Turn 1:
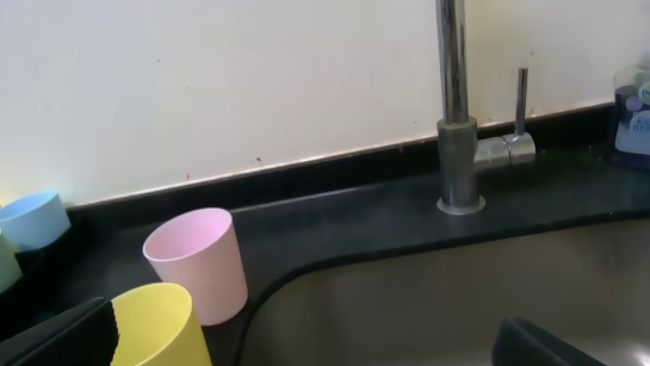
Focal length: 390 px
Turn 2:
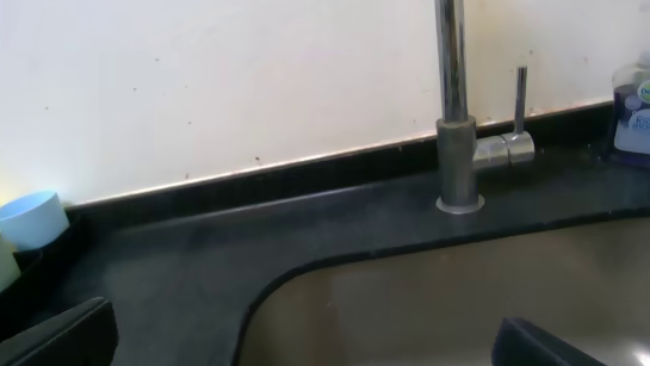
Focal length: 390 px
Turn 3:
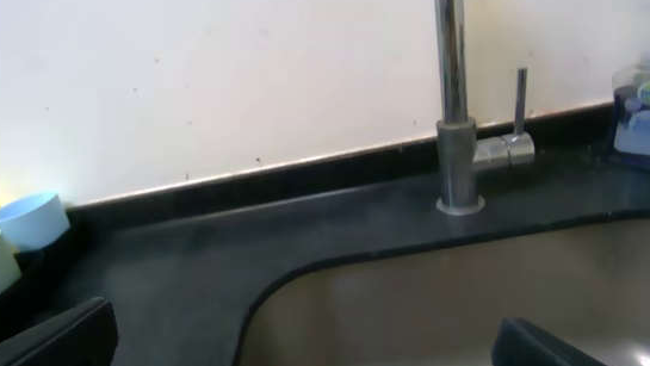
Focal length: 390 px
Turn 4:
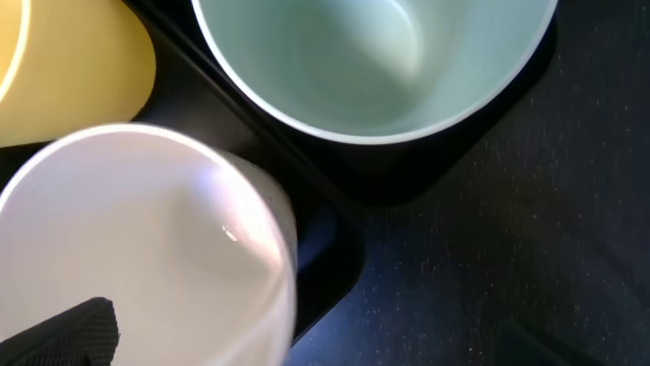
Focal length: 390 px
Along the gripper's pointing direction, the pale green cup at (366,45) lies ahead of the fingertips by 0.091 meters.
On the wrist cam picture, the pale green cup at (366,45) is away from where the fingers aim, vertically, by 0.055 meters up.
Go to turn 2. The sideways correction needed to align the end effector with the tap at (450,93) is 0.128 meters right.
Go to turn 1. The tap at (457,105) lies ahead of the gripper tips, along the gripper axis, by 0.289 meters.
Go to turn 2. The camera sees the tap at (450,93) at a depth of 0.359 meters.
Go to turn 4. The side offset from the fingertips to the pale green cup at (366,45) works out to 0.022 meters right.
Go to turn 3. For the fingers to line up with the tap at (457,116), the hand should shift 0.137 meters right.
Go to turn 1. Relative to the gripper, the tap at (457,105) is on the right.
